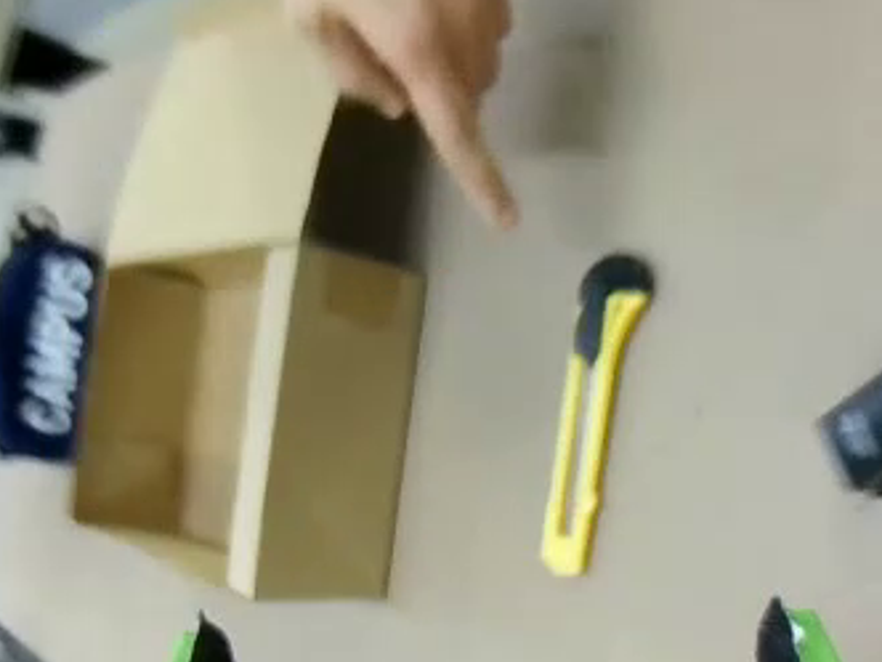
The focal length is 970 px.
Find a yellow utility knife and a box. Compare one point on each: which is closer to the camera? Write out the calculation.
Yellow utility knife: pixel (620, 280), depth ≈ 42.5 cm
Box: pixel (235, 200), depth ≈ 51.8 cm
Depths: 42.5 < 51.8
Answer: yellow utility knife
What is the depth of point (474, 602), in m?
0.468
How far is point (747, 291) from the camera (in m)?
0.389
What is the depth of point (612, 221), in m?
0.443
